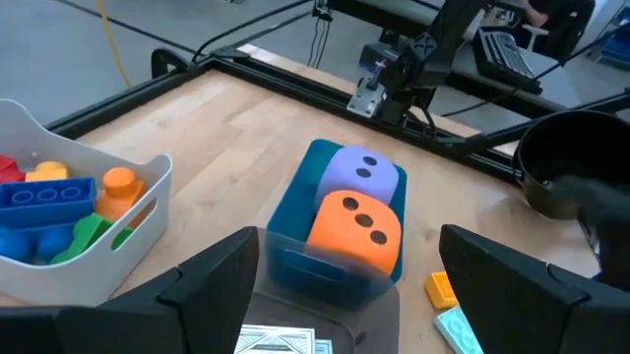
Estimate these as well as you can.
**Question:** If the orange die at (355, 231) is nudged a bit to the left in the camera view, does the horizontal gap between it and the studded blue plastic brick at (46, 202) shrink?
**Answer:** yes

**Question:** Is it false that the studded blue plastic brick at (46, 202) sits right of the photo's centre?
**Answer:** yes

